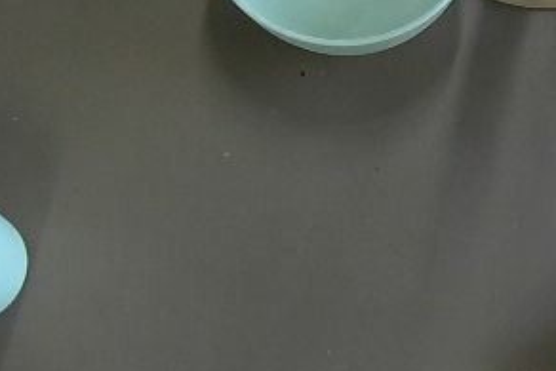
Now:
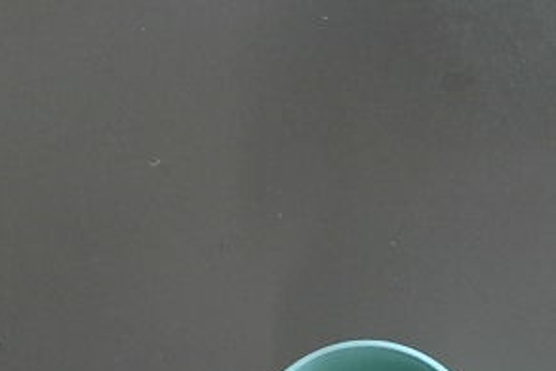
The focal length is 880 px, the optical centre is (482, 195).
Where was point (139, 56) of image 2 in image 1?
out of view
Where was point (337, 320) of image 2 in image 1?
out of view
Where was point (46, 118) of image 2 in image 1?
out of view
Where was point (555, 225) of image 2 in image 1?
[138, 138]
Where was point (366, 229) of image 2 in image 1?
out of view
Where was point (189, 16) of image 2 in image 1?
out of view
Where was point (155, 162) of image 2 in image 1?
out of view
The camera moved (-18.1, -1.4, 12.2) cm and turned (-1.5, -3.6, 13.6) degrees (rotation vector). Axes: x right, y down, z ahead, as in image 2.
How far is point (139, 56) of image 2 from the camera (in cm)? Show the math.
Same point in image 1: out of view, so can't triangulate
Depth by eye: about 36.9 cm
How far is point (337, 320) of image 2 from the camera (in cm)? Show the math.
Same point in image 1: out of view, so can't triangulate
Depth by eye: about 34.2 cm
